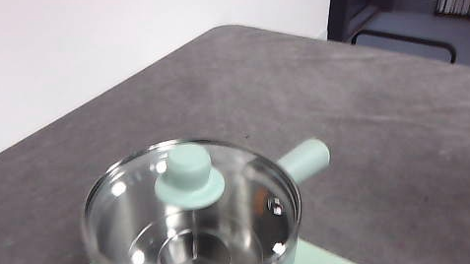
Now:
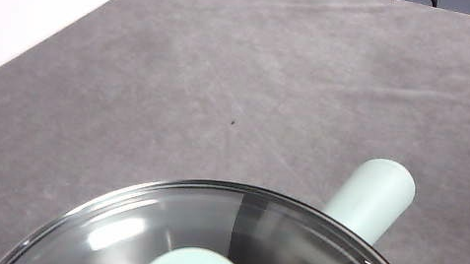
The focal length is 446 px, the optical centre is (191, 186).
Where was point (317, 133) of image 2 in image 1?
hidden
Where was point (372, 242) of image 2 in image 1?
[300, 181]
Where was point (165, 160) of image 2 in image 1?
hidden
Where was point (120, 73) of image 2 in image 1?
[171, 105]
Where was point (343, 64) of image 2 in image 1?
[334, 99]
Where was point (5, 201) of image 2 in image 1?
[94, 182]
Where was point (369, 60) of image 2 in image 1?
[355, 96]
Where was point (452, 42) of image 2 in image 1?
[423, 83]
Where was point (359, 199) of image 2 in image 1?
[294, 159]
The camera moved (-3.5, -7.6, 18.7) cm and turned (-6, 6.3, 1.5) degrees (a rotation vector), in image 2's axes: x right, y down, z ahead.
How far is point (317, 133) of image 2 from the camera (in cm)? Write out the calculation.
In image 1: hidden, so can't triangulate
Estimated depth ≈ 44.1 cm
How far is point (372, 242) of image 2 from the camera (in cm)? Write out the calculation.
In image 1: (300, 181)
Lens distortion: small
Corrected for the turn = (300, 181) rotated by (6, -6.3, -1.5) degrees = (249, 132)
Disparity in x = 249 − 372 = -123 px
Pixels from centre = 249 − 191 = 58 px
Depth = (focal length × move right − pixels from centre × move ahead) / disparity = (446 × (-3.5) − 58 × 18.7) / (-123) = (-1561 − 1084.6) / (-123) = -2645.6 / (-123) = 21.5 cm
